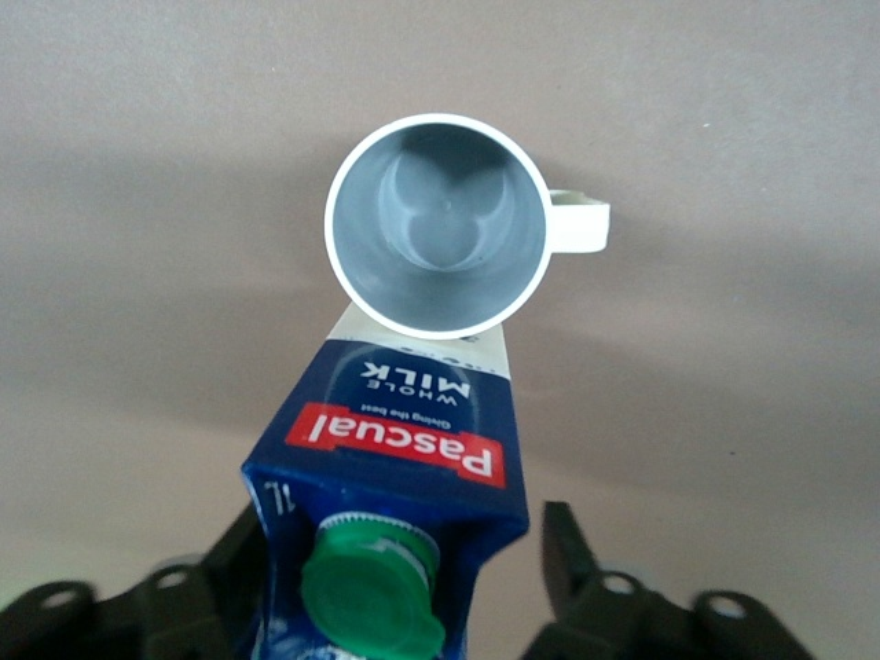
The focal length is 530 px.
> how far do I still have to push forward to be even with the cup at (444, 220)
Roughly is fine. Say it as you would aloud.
Thirteen centimetres.
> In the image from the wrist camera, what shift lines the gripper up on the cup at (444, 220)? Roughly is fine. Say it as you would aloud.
Right one centimetre, up eleven centimetres.
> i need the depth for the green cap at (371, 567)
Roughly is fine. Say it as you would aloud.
Twelve centimetres.
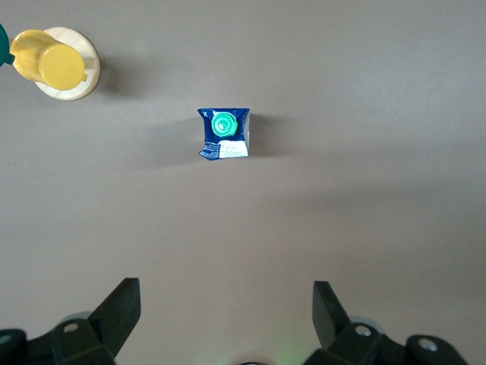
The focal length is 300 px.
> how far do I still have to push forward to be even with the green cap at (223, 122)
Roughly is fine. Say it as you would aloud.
Twenty-four centimetres.
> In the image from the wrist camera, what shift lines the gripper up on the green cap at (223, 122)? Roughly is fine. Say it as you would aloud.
Left two centimetres, up thirteen centimetres.
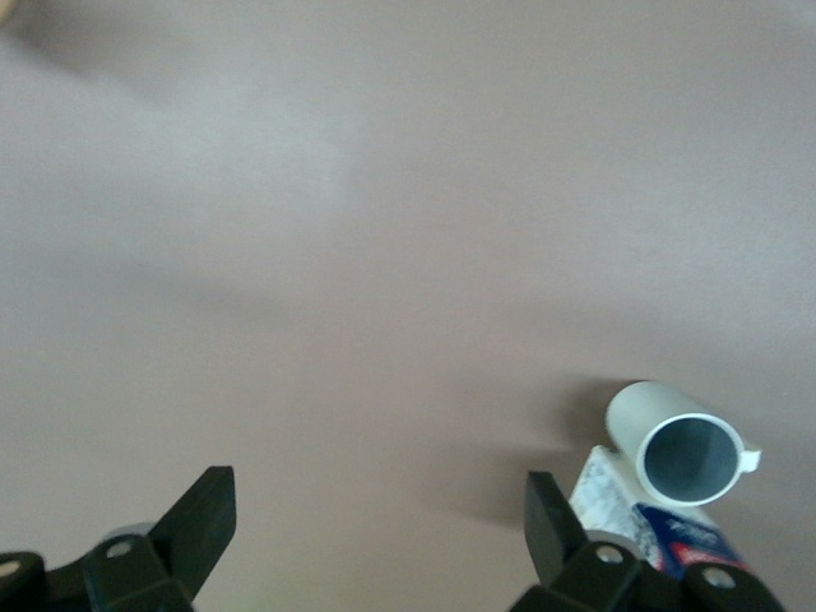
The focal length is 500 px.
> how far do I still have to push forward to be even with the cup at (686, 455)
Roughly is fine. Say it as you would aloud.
Twenty-nine centimetres.
